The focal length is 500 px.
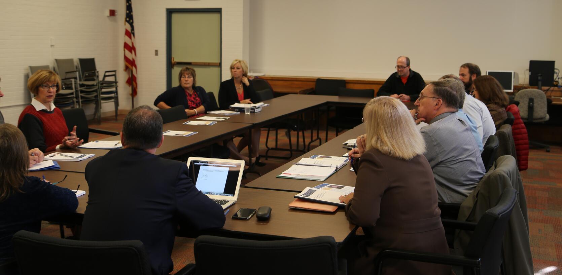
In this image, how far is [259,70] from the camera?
32.2 ft

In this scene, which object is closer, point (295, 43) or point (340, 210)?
point (340, 210)

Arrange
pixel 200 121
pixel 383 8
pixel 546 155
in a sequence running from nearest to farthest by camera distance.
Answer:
pixel 200 121 → pixel 546 155 → pixel 383 8

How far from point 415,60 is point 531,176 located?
11.8 ft

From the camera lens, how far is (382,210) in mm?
2127

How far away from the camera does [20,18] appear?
7586 mm

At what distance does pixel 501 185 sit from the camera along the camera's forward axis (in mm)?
2340

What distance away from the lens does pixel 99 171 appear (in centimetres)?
192

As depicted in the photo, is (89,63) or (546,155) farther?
(89,63)

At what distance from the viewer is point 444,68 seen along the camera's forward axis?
8.60 meters

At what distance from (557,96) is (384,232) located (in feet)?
22.1

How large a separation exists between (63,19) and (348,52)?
500 cm

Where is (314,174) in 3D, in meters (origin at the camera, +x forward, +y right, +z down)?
(2.97, 0.20, 0.22)

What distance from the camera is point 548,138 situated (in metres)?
7.84

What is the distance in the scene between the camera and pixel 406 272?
2.12 meters

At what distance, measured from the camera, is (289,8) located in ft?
30.9

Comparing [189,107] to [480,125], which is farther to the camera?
[189,107]

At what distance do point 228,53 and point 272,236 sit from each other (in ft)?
25.2

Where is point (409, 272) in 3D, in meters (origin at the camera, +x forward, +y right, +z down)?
(2.12, 0.55, 0.58)

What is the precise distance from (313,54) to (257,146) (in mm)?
3737

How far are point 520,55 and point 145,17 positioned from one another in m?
6.91

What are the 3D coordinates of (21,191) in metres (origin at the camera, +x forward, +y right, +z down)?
(2.05, -1.07, 0.22)

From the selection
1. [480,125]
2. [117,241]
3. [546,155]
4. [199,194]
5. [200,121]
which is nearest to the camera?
[117,241]
